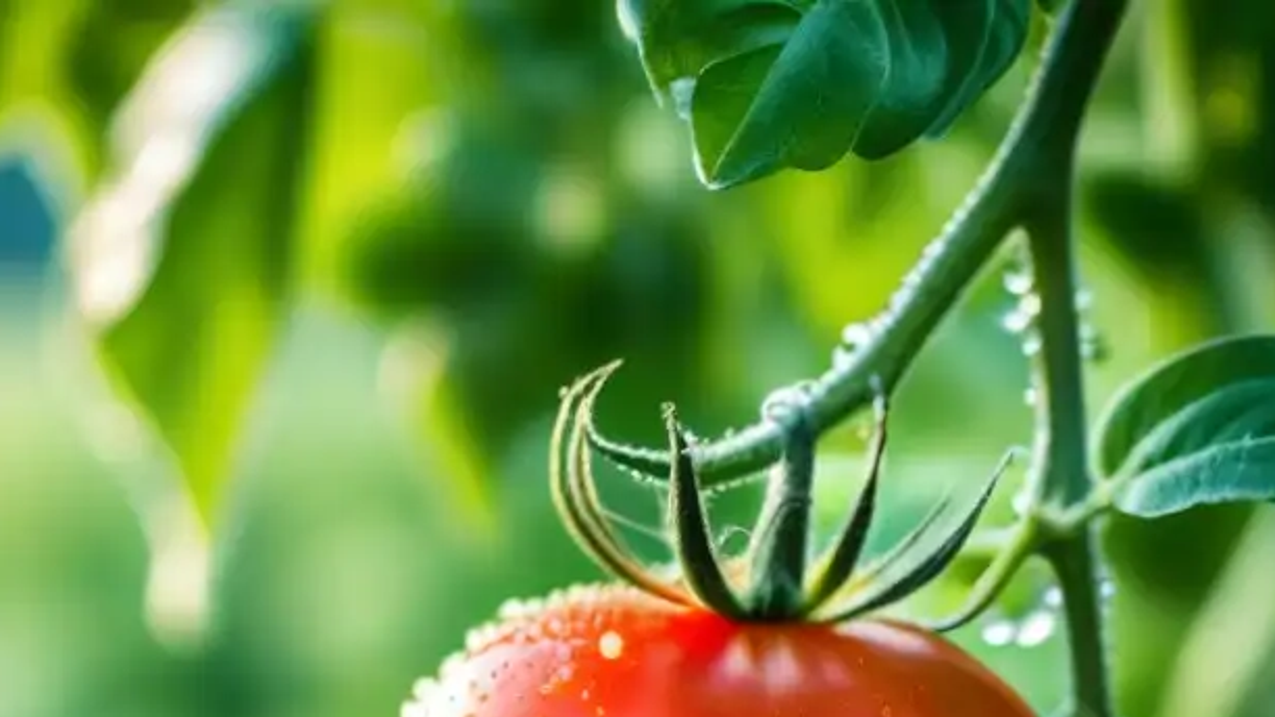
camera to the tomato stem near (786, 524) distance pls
0.400 m.
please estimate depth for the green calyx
0.401 m.
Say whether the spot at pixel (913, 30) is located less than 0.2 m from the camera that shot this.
No.
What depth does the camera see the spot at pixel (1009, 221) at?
0.409 m.
